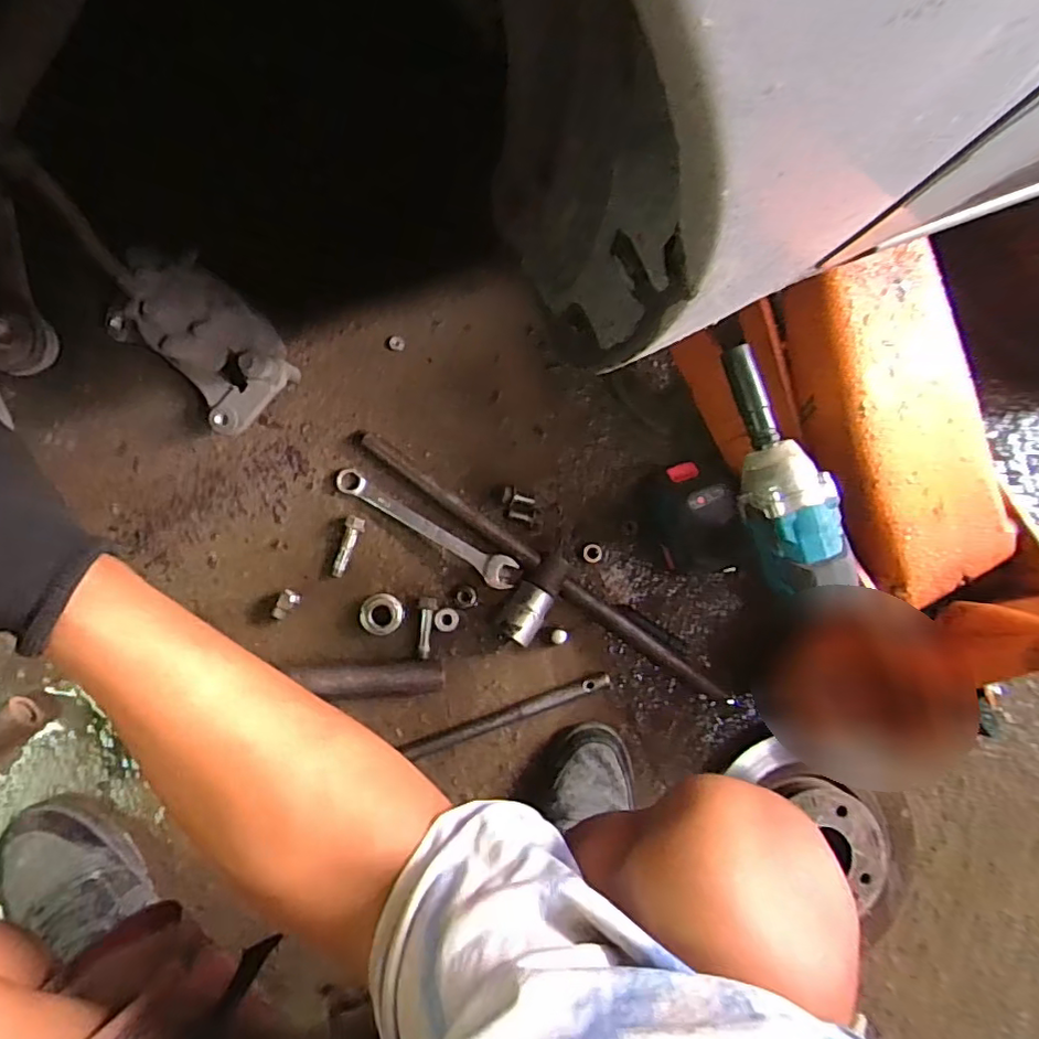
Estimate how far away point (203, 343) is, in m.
0.509
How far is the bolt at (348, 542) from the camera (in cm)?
62.6
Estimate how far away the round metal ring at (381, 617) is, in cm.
62.8
